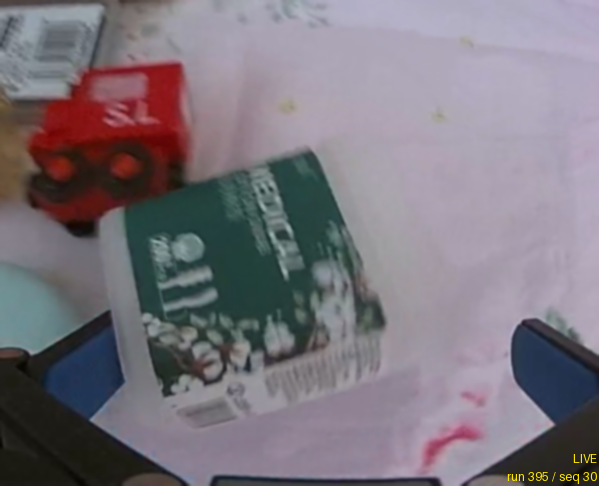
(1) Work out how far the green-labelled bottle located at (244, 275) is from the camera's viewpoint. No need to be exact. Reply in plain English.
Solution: The green-labelled bottle located at (244, 275) sits 12 centimetres from the camera.
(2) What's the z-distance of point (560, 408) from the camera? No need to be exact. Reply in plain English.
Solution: From the lens, point (560, 408) is about 11 centimetres away.
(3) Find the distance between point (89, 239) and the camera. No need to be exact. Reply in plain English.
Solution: In this image, the depth of point (89, 239) is roughly 19 centimetres.
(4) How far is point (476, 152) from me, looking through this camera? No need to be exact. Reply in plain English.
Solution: The estimated depth of point (476, 152) from the camera is 20 centimetres.
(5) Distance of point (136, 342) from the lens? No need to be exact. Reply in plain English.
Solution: Along the camera's viewing axis, point (136, 342) is 12 centimetres out.
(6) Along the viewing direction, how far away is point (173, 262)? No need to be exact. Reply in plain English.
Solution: Looking through the camera, point (173, 262) is about 12 centimetres away.
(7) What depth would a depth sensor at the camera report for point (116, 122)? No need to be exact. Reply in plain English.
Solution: From the lens, point (116, 122) is about 17 centimetres away.
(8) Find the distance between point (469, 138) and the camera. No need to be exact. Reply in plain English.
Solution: By my estimate, point (469, 138) is 21 centimetres from the camera.
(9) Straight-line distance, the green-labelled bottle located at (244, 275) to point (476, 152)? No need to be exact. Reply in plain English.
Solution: From the green-labelled bottle located at (244, 275) to point (476, 152) it is 12 centimetres.
